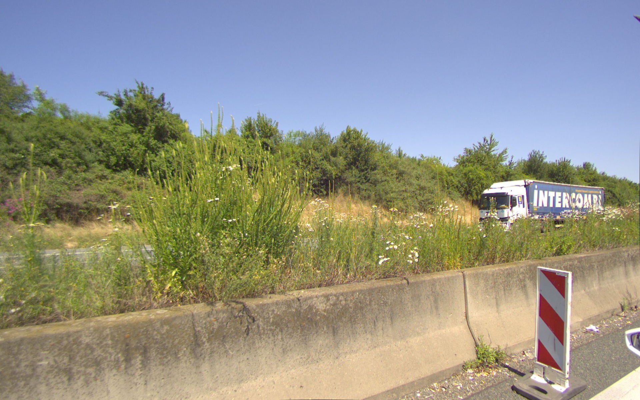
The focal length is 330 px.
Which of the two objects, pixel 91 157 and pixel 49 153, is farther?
pixel 91 157

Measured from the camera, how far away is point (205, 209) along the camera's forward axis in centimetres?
263

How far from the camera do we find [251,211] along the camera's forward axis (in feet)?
8.61

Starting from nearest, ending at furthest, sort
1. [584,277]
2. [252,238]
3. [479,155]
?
1. [252,238]
2. [584,277]
3. [479,155]

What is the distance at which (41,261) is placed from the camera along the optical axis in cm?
982

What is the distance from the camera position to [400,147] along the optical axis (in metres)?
44.7

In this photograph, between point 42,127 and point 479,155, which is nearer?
point 42,127

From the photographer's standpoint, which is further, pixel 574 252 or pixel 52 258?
pixel 52 258

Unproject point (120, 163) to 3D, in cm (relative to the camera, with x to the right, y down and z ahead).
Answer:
(-1433, -265, 2326)

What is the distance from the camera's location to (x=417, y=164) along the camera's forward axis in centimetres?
4007

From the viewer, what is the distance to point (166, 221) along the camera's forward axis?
2397mm

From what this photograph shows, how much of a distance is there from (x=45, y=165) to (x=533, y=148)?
205ft

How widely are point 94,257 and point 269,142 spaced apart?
64.6 feet

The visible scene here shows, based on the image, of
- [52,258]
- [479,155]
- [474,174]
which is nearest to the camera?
[52,258]

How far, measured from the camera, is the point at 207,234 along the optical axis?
2757 mm

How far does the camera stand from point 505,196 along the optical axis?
90.1ft

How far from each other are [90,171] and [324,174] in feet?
60.3

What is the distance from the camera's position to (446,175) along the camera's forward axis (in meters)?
41.2

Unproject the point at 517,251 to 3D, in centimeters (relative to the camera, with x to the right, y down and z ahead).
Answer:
(268, 65, 452)

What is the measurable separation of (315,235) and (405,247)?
121cm

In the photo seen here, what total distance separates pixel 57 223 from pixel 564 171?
2662 inches

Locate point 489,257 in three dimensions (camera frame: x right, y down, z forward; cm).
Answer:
(205, 65, 401)

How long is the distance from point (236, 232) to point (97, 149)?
25.9m
